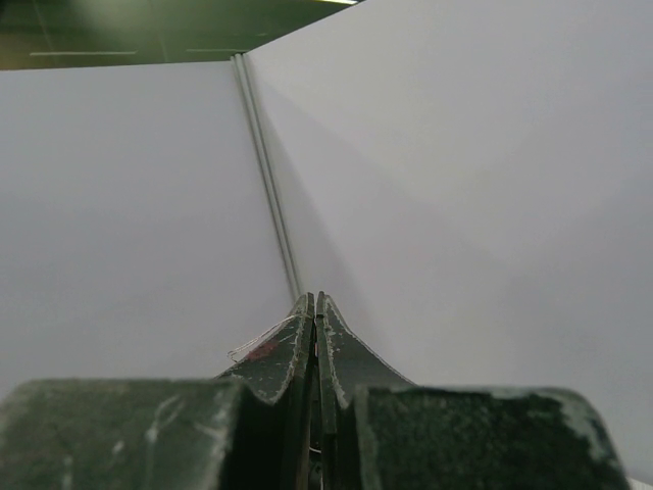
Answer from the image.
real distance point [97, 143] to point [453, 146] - 72.0 cm.
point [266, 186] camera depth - 112.2 cm.
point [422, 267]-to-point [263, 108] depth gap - 16.4 cm.
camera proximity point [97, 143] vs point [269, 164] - Point [97, 143].
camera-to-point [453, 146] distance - 75.7 cm.
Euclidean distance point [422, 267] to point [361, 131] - 33.4 cm.
